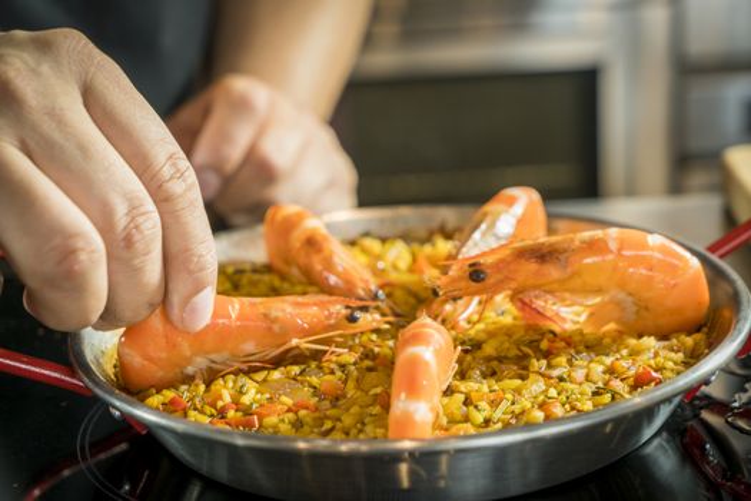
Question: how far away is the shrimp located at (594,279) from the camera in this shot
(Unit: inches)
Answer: 26.2 in.

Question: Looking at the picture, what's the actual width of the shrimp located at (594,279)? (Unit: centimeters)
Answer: 4.2 cm.

